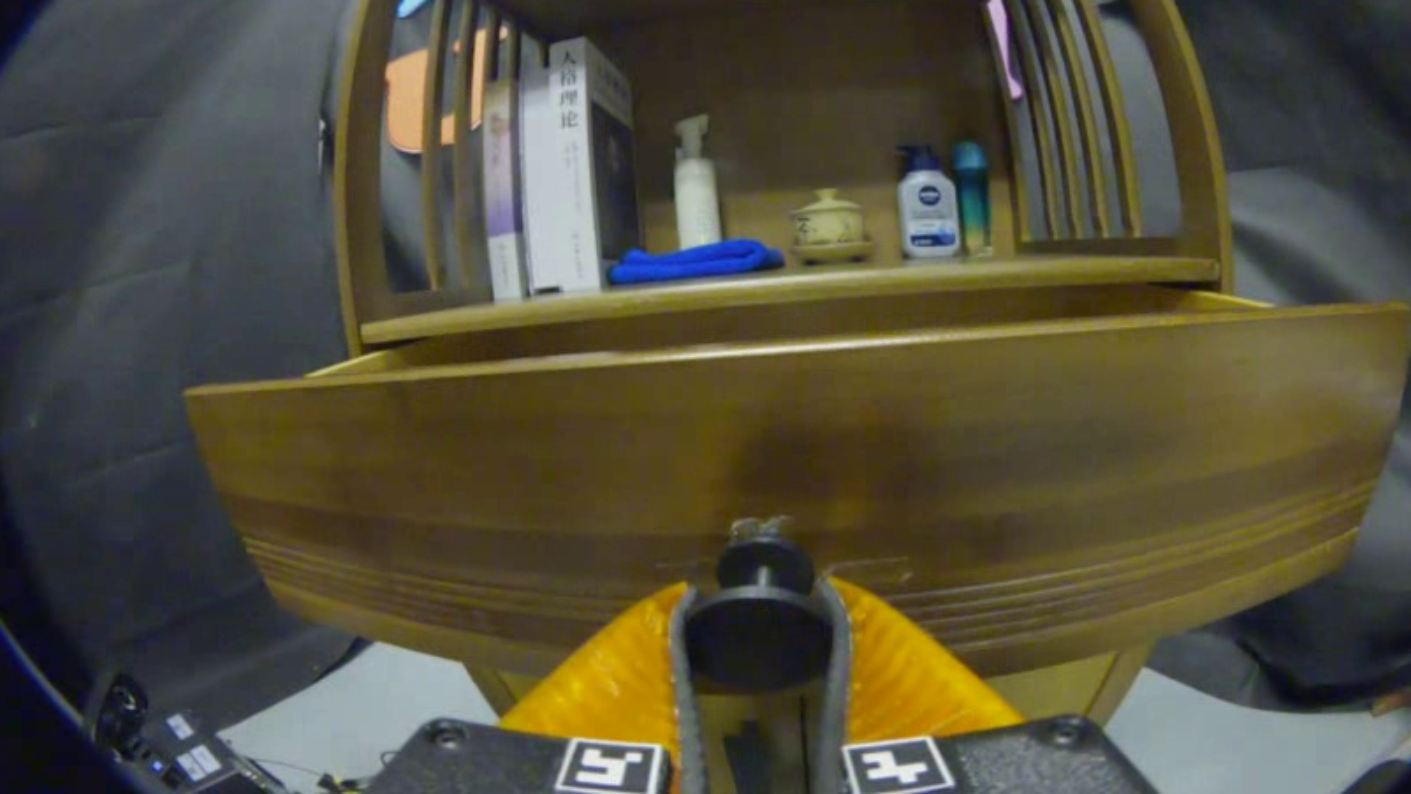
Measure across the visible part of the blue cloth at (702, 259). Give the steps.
True size ≈ 14.2 cm
Edge pixels: (610, 270), (778, 251)
Size in the image = √((778 − 610)² + (270 − 251)²) = 169 px
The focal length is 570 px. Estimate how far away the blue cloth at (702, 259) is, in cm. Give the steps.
Distance = focal length × true size ÷ size in the image = 570 × 14.2 ÷ 169 = 47.9 cm
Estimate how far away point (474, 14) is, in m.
0.365
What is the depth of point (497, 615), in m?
0.157
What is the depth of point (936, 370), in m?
0.136
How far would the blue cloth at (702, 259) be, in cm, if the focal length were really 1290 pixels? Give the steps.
Distance = focal length × true size ÷ size in the image = 1290 × 14.2 ÷ 169 = 108.4 cm
